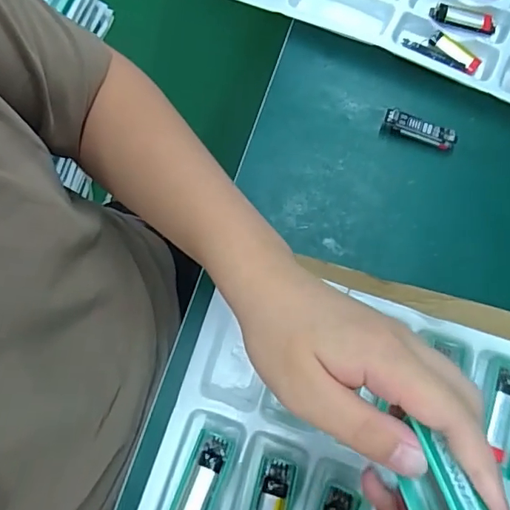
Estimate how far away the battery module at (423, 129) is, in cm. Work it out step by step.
Edge pixels: (384, 117), (455, 144)
True span ≈ 7.2 cm
Span in the image = √((455 - 384)² + (144 - 117)²) = 76 px
Focal length ≈ 480 px
Depth = focal length · true span / span in the image = 480 · 7.2 / 76 = 45.5 cm
